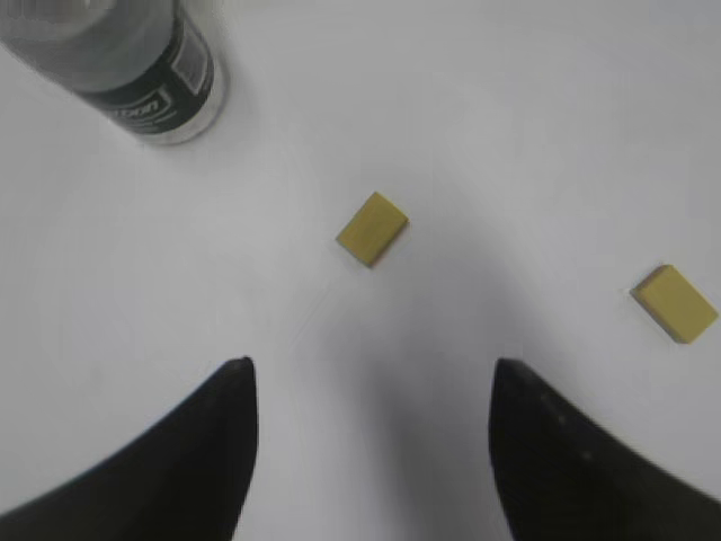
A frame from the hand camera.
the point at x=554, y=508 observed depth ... 85 millimetres
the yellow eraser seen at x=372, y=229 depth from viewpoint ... 268 millimetres
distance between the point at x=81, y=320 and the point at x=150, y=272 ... 41 millimetres
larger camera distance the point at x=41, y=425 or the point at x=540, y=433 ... The point at x=41, y=425
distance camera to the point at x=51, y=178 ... 284 millimetres
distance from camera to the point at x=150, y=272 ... 279 millimetres
